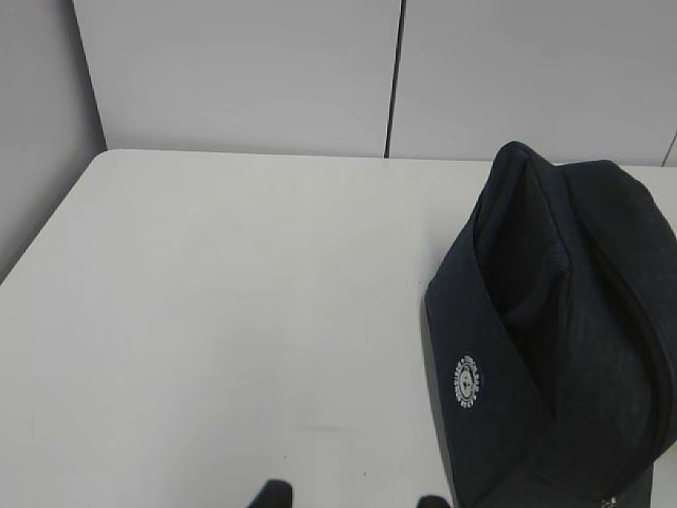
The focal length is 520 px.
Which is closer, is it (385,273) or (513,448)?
(513,448)

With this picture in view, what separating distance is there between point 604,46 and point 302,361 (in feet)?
1.564

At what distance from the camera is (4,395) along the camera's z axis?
1.286 ft

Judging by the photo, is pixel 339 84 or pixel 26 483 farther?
pixel 339 84

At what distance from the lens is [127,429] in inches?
14.90

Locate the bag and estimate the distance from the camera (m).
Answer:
[562,319], 0.286 m

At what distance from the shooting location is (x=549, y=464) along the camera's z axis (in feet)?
0.954

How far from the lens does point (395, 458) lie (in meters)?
0.371

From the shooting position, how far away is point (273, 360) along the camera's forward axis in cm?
42.4

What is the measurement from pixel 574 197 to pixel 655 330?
0.338 feet

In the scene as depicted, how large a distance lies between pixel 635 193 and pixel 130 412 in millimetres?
383

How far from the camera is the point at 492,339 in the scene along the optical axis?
13.36 inches

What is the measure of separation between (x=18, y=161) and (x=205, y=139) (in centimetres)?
20.7

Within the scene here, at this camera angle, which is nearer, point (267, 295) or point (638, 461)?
point (638, 461)

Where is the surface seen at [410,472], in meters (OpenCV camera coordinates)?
(0.048, 0.163, 0.365)

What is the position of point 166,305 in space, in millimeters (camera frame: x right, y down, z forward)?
(-154, 58, 459)

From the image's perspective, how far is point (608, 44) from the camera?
1.901 feet

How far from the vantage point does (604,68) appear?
0.597 m
